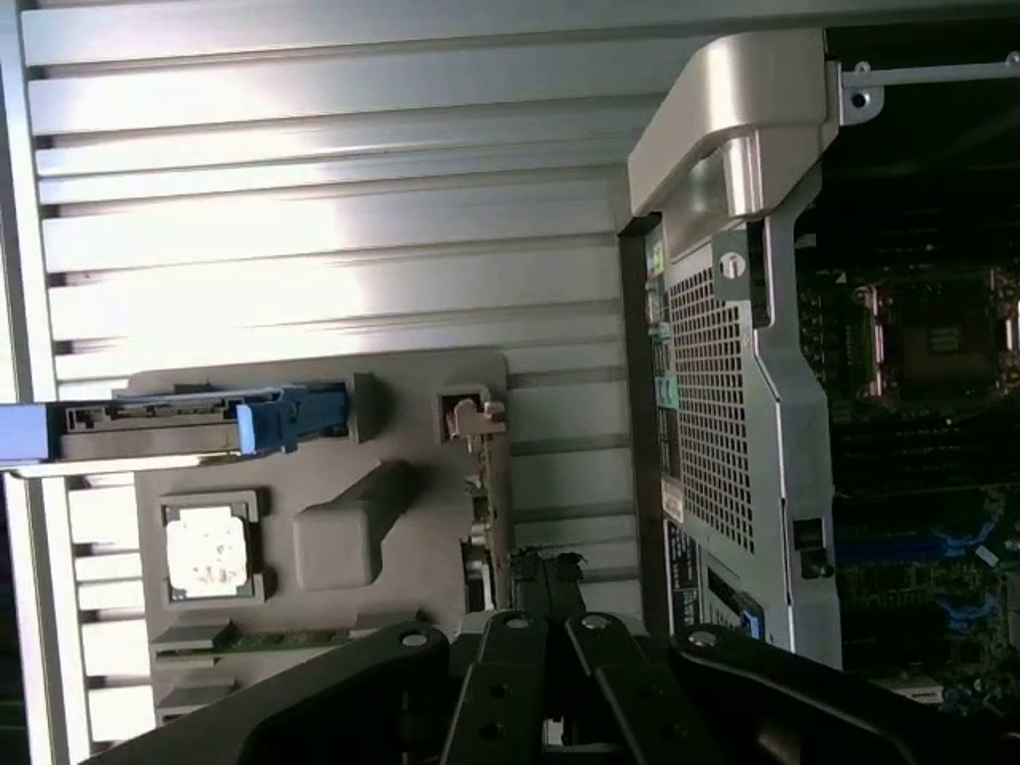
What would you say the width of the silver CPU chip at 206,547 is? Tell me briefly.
About 4.4 cm.

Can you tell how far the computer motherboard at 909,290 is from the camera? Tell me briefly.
Estimated at 35.1 cm.

